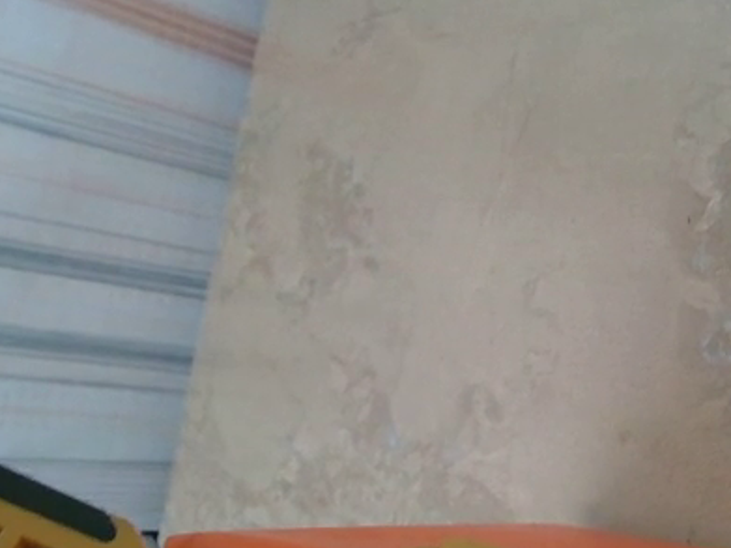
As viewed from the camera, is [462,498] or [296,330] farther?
[296,330]

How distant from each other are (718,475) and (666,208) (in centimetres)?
9.6

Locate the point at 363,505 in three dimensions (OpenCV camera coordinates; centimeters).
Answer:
(-0.1, 12.7, 40.0)

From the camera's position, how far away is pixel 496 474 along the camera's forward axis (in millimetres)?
314

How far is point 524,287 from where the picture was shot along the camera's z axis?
31.9cm

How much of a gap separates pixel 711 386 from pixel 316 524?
0.914 feet

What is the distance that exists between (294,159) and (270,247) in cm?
6.8

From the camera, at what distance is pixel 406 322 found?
393 mm

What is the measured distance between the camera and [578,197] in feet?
0.98

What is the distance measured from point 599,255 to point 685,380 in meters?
0.06

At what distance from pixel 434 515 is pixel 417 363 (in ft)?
0.25

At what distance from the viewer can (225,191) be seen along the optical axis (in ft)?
2.36

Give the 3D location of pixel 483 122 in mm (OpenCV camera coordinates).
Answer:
(59, -75, 366)

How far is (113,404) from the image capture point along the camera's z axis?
70.2 centimetres

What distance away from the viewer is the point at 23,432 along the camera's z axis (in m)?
0.67

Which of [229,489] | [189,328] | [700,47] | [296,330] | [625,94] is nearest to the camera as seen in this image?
[700,47]

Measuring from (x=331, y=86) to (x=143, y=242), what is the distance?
0.27 m

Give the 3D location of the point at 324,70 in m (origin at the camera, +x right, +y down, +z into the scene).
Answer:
(-0.028, -0.144, 0.537)

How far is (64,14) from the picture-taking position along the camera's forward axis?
2.101 ft

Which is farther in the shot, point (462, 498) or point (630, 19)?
point (462, 498)

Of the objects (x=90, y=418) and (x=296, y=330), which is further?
(x=90, y=418)

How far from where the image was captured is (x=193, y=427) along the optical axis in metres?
0.65

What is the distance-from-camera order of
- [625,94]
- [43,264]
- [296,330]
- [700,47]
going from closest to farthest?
[700,47]
[625,94]
[296,330]
[43,264]
